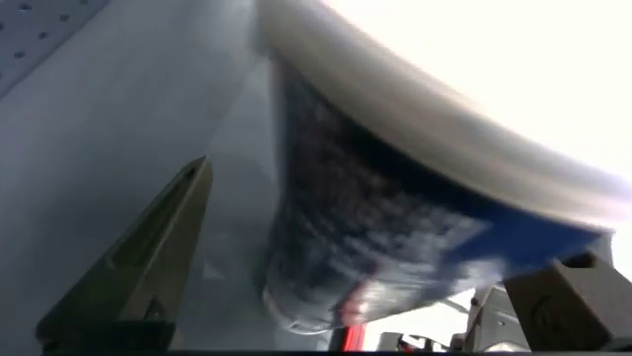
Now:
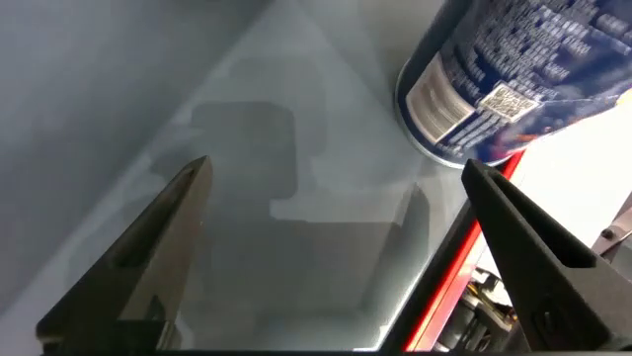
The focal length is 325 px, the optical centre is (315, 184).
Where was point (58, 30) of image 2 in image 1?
out of view
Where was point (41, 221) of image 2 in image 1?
out of view
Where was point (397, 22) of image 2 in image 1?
[252, 223]
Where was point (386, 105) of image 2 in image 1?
[254, 295]
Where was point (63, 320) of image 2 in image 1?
on the gripper
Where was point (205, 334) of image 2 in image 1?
out of view
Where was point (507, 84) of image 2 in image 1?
[302, 316]
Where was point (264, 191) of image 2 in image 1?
out of view
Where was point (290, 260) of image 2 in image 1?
out of view
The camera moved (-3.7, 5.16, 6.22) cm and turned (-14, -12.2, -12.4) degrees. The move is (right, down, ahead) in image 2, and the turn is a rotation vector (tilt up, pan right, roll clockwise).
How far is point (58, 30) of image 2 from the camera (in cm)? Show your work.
In image 1: out of view, so can't triangulate
Estimated depth ≈ 16.5 cm
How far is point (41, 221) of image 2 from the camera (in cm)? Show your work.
In image 1: out of view, so can't triangulate
Estimated depth ≈ 14.3 cm
